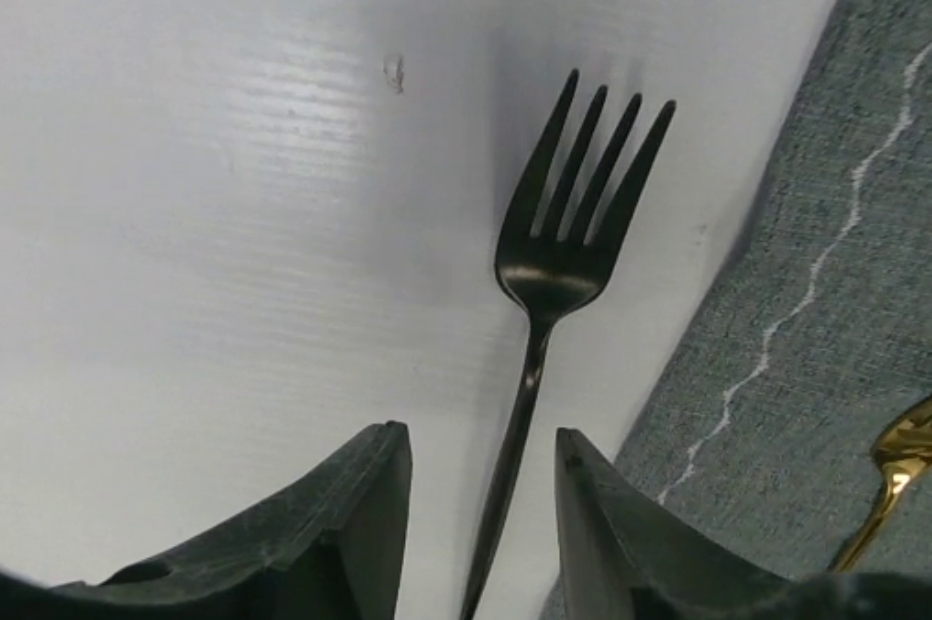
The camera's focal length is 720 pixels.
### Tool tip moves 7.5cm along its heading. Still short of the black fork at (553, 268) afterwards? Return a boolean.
False

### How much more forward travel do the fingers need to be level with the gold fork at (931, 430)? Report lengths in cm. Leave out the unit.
2.8

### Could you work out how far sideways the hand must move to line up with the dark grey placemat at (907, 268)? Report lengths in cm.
9.8 right

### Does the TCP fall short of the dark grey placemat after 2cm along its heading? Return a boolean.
True

